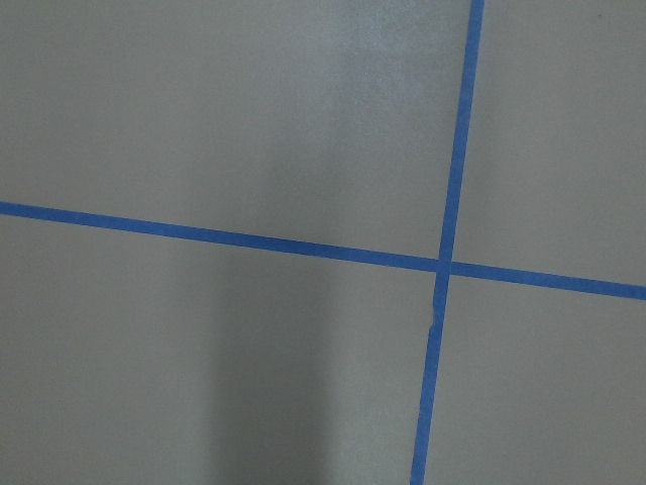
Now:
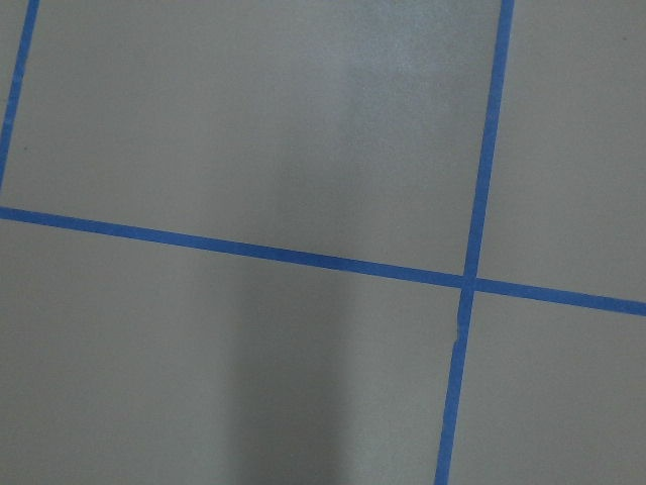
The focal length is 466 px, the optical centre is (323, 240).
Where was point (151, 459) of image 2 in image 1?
[123, 453]
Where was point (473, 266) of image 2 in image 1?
[448, 249]
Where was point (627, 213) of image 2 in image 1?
[602, 193]
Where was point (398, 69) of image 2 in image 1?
[370, 48]
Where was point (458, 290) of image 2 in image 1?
[434, 274]
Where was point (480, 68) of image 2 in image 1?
[454, 46]
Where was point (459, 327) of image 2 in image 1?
[435, 312]
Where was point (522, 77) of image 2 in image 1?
[496, 55]
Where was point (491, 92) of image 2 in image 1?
[464, 71]
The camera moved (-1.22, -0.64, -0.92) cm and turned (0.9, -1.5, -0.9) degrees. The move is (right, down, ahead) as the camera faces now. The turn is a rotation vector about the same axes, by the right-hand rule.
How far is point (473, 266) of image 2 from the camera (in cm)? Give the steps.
In image 1: (448, 249)
Lens distortion: small
Corrected for the turn = (448, 249) rotated by (-0.9, 1.5, 0.9) degrees = (461, 258)
Disparity in x = 461 - 473 = -12 px
Pixels from centre = 461 - 323 = 138 px
Depth = (focal length * move right - pixels from centre * move ahead) / disparity = (466 * (-1.22) - 138 * (-0.92)) / (-12) = (-568.52 - (-126.96)) / (-12) = -441.56 / (-12) = 36.8 cm
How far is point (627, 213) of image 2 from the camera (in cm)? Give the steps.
In image 1: (602, 193)
Lens distortion: small
Corrected for the turn = (602, 193) rotated by (-0.9, 1.5, 0.9) degrees = (619, 204)
Disparity in y = 204 - 213 = -9 px, too small to triangulate
Depth: about 35.7 cm
